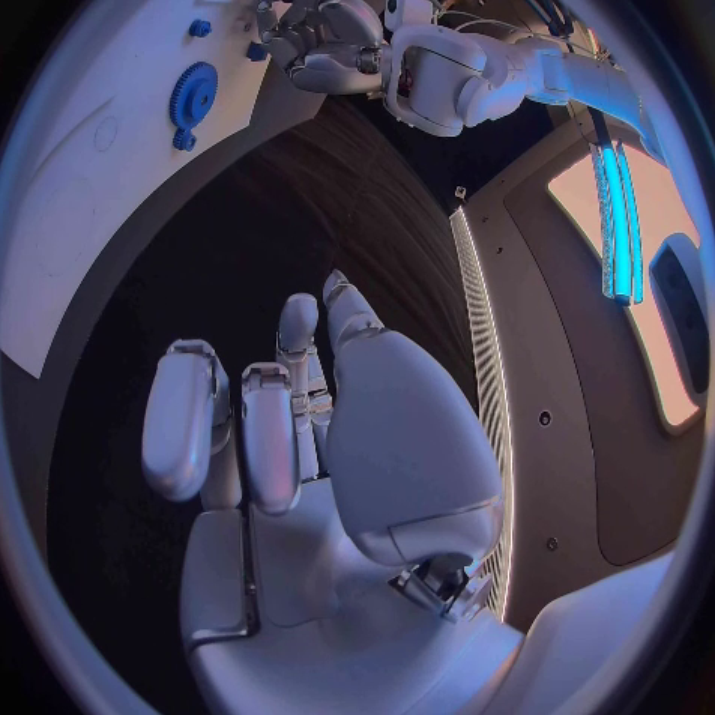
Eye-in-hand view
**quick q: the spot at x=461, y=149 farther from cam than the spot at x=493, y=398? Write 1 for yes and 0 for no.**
1

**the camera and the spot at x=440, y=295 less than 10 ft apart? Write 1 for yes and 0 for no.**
1

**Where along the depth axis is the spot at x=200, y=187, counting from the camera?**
0.7 ft

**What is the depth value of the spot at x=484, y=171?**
6.6 ft

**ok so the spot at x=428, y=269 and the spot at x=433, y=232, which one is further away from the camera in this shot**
the spot at x=433, y=232

